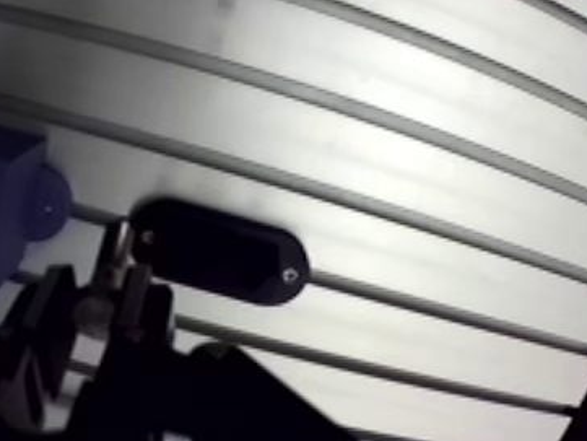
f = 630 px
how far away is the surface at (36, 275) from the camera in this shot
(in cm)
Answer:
roughly 34.7cm
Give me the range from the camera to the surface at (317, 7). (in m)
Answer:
roughly 0.328m
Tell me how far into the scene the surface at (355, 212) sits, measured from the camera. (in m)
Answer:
roughly 0.357m
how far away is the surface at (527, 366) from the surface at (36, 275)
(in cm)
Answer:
roughly 32.9cm
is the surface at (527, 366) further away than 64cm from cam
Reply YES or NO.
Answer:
NO
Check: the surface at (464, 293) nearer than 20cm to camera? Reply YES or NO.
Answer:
NO
